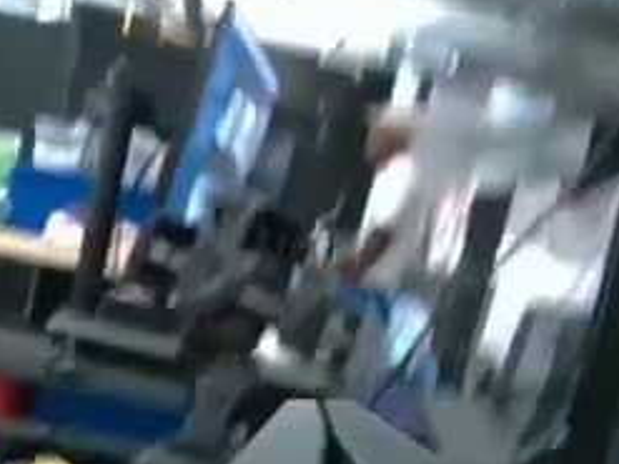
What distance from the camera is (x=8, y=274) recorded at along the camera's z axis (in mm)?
2639

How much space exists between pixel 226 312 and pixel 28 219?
202.1 centimetres

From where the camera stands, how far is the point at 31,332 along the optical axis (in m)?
2.536

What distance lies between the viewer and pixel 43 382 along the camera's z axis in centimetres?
239.4

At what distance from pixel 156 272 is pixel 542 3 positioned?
4.301 meters

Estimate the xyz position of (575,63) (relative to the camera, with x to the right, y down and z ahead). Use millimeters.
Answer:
(1474, -929, 4789)

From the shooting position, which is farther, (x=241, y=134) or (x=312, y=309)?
(x=241, y=134)

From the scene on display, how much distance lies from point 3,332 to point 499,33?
332.7 centimetres

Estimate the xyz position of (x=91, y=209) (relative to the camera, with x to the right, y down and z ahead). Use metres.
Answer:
(-0.377, -0.038, 1.379)

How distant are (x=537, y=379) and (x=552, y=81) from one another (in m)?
2.995

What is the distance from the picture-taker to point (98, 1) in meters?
4.998

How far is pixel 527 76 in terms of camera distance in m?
4.878

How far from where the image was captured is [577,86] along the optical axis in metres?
4.919

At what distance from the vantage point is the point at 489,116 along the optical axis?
4.828 meters

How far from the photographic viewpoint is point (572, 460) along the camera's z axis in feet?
2.525

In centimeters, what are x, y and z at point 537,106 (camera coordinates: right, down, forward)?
(128.8, -70.4, 484.7)

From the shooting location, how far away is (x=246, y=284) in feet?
1.991

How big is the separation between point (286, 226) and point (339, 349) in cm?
10.7

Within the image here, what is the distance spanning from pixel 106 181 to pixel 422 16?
12.286 ft
